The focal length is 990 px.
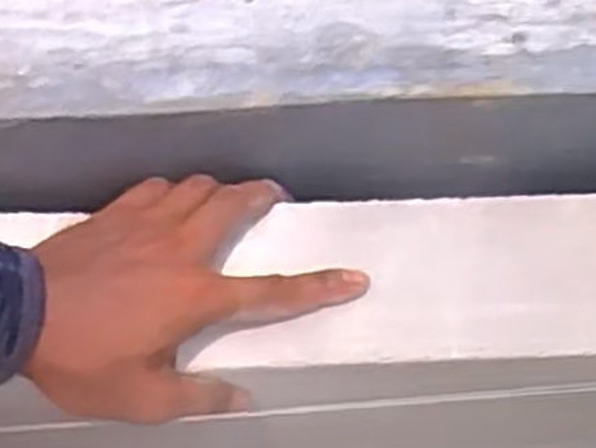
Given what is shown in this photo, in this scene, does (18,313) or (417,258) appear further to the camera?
(417,258)

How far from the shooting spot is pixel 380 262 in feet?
1.78

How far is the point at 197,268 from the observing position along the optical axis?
49.8 cm

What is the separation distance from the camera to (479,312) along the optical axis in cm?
52.3

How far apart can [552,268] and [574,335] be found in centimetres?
4.2

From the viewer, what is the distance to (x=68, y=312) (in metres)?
0.46

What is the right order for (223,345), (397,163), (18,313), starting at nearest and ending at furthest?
(18,313)
(223,345)
(397,163)

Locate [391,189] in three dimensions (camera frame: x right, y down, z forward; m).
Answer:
(0.055, -0.020, 0.580)

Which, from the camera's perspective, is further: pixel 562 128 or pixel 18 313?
pixel 562 128

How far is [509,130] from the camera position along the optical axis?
543mm

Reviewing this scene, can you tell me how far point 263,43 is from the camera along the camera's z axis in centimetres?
53.1

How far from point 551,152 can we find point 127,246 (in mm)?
243

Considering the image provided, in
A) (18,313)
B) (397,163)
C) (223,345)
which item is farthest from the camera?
(397,163)

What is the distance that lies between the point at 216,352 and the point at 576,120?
0.757 feet

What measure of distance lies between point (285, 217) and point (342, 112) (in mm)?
72

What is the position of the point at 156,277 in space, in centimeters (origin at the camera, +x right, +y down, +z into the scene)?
(-6.9, 2.6, 48.4)

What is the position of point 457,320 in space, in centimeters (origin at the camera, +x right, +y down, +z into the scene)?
(8.5, 5.1, 52.1)

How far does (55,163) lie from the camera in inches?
21.08

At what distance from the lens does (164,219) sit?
0.52 meters

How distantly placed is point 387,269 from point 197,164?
119mm

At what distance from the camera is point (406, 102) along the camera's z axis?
51.8 centimetres

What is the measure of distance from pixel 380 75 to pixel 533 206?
12.0cm

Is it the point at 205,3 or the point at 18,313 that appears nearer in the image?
the point at 18,313
